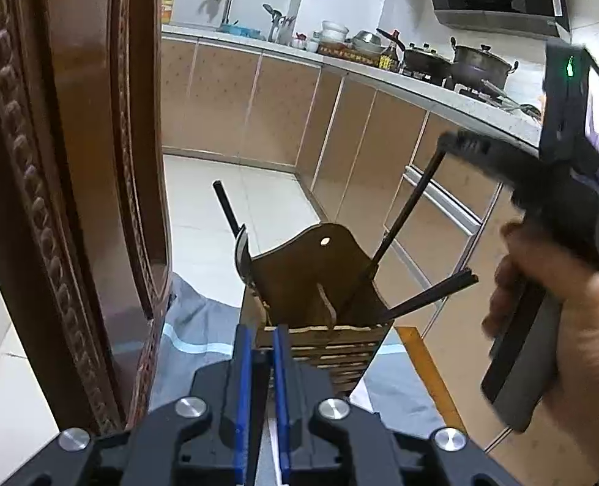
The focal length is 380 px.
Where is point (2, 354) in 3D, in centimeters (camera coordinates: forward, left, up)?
(70.4, 74.4, -29.2)

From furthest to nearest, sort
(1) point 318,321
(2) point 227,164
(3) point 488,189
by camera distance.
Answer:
(2) point 227,164
(3) point 488,189
(1) point 318,321

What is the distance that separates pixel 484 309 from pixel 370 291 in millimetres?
575

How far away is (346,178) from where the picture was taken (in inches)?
66.18

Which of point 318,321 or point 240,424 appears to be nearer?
point 240,424

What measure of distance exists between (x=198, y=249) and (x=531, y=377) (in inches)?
53.47

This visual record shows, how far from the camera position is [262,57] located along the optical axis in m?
2.005

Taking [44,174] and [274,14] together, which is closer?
[44,174]

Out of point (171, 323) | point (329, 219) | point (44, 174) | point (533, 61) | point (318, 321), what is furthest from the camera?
point (329, 219)

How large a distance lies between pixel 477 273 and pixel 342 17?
198.0cm

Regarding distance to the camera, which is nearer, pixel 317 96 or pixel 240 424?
pixel 240 424

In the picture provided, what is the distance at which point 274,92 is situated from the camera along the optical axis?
213.5 centimetres

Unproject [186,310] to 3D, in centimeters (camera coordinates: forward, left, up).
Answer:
(47.6, 14.9, -9.0)

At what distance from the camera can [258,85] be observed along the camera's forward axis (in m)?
2.092

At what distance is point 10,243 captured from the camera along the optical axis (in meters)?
0.117

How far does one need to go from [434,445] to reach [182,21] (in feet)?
9.110

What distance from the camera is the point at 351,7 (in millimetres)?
2091

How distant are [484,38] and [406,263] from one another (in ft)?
4.183

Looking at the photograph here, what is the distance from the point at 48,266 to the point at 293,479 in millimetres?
132

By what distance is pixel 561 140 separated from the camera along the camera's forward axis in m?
0.155

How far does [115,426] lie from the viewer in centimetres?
20.6

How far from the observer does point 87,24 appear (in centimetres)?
15.9

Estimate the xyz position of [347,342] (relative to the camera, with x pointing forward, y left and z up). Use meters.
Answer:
(0.372, -0.050, -0.100)
